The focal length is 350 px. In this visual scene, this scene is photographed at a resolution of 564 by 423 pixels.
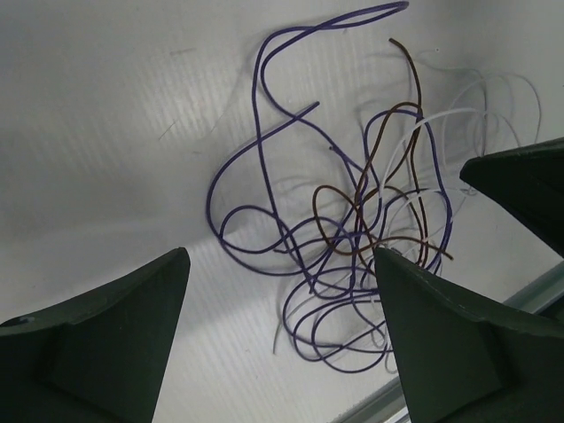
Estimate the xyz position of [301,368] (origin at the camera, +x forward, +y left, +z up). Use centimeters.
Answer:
(23.0, -1.3, -10.5)

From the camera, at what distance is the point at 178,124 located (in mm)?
156

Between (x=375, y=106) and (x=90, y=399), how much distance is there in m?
0.19

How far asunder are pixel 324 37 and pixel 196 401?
21.2cm

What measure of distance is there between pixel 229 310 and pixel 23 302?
9.5cm

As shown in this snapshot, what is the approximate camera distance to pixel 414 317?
0.10 metres

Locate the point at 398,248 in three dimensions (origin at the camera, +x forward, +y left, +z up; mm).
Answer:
(239, -80, -26)

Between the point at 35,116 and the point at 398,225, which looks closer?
the point at 35,116

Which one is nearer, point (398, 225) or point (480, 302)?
point (480, 302)

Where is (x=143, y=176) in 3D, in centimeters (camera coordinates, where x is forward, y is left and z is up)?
(15.6, 6.2, 1.5)

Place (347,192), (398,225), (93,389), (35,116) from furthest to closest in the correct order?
(398,225) → (347,192) → (35,116) → (93,389)

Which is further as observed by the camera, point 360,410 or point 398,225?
point 360,410

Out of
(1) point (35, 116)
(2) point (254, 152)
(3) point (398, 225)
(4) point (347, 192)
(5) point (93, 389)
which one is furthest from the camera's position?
(3) point (398, 225)

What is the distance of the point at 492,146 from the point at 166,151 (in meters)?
0.23

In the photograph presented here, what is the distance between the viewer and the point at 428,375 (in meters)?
0.10

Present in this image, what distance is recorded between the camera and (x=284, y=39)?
0.548 ft

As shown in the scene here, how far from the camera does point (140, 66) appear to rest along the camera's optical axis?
0.14 metres

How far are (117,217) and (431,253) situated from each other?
0.21 m

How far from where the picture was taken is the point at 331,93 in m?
0.18

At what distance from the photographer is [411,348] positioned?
0.11 meters

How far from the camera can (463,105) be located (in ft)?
0.76

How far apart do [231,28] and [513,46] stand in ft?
0.66

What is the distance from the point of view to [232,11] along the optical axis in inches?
6.06
